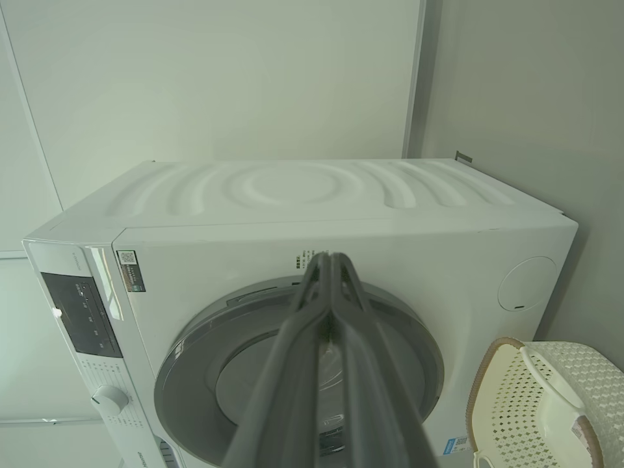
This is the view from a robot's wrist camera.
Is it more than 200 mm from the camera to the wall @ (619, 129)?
Yes

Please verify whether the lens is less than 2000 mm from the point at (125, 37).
Yes

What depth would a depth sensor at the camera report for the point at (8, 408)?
1250 mm

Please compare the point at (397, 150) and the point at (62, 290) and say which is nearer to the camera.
The point at (62, 290)

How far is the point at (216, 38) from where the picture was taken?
931 mm

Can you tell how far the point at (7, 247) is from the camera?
1034 mm

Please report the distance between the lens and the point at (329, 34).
967 mm

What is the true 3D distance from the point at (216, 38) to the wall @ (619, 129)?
931 mm

